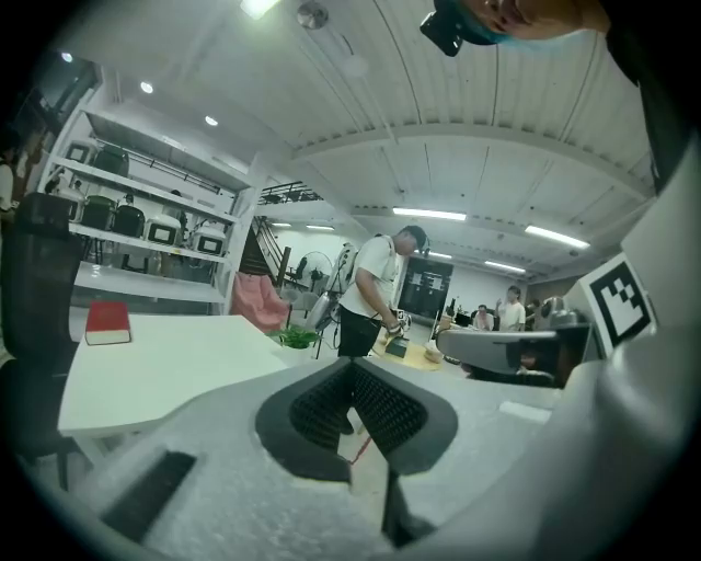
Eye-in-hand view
The surface at 405,189 closer than the surface at 276,317? Write 1 for yes and 0 for no. -> 0
More than 3 m between the camera and the surface at 341,129? Write 1 for yes and 0 for no. -> 0
Please report the distance between the lens and the surface at 485,351. -> 0.11 m
Give me the depth of the surface at 322,235. -> 5.84 m
Say the depth of the surface at 399,347. -> 1.10 m
How far is the surface at 399,347 from the surface at 322,235? -> 5.32 m
How far off is the surface at 301,190 from whoever took this picture? -> 5.62 m
